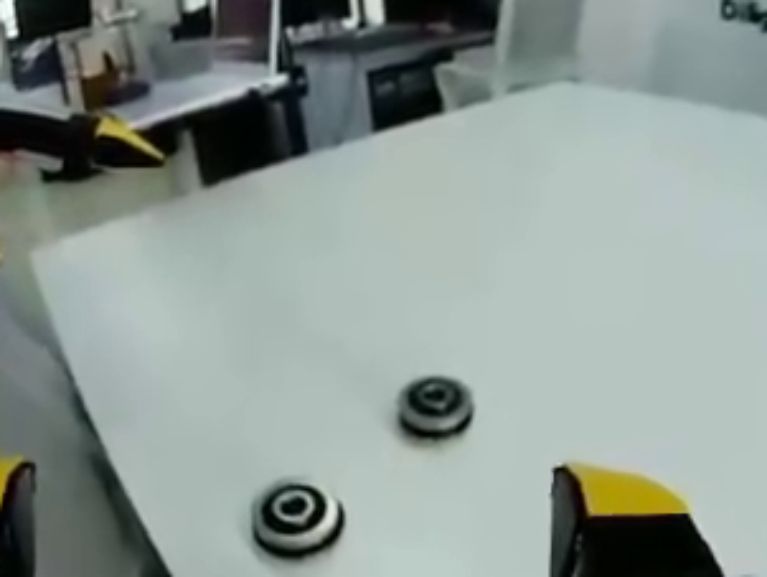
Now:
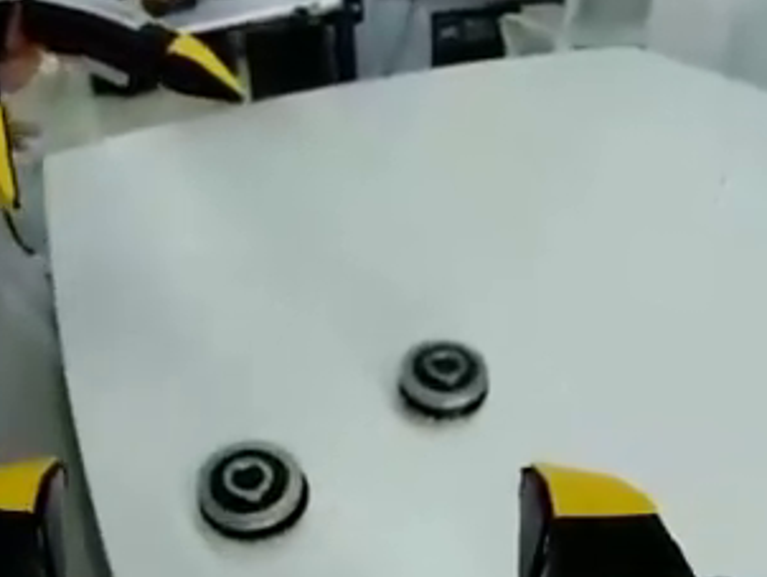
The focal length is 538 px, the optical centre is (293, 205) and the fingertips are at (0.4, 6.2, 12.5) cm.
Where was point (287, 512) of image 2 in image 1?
[328, 531]
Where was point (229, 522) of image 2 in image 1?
[282, 543]
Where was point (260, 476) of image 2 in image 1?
[303, 505]
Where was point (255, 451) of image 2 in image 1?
[296, 485]
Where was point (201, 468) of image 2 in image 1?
[252, 504]
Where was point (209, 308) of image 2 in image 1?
[221, 374]
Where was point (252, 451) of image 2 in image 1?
[294, 485]
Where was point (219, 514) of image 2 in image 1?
[273, 538]
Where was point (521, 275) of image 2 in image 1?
[489, 312]
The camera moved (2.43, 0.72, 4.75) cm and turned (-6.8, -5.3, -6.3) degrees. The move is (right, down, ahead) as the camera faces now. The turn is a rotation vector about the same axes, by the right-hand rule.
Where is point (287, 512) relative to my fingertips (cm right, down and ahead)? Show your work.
Match in image 1: (328, 531)
Lens distortion: too large to triangulate
Depth by eye ~ 17.8 cm
Right of the camera ~ -0.2 cm
Down from the camera ~ 11.5 cm
From the fingertips = (right, down, depth) - fingertips = (-0.2, 11.5, 17.8) - (0.4, 6.2, 12.5) = (-0.6, 5.3, 5.3) cm
Between the fingers? no
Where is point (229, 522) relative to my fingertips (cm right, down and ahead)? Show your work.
Match in image 1: (282, 543)
Lens distortion: large, but it mostly cancels out here
Without the rotation = (282, 543) rotated by (6.8, 5.3, 6.3) degrees = (300, 459)
Shift in x = 300 - 229 = 71 px
Pixels from centre = 300 - 293 = 7 px
Depth = (focal length * move right - pixels from centre * move ahead) / shift = (538 * 2.43 - 7 * 4.75) / 71 = (1307.34 - 33.25) / 71 = 1274.09 / 71 = 17.9 cm
Right of the camera ~ -2.4 cm
Down from the camera ~ 12.1 cm
From the fingertips = (right, down, depth) - fingertips = (-2.4, 12.1, 17.9) - (0.4, 6.2, 12.5) = (-2.8, 5.9, 5.4) cm
Between the fingers? no
